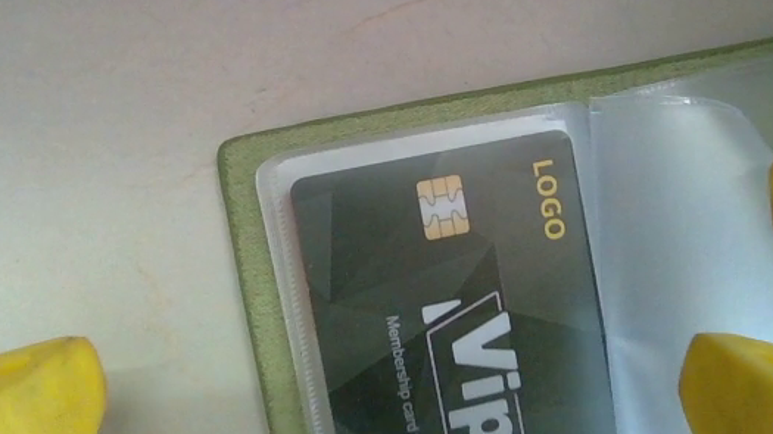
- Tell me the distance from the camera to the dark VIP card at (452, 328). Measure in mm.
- 112 millimetres
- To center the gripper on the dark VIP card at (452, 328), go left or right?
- right
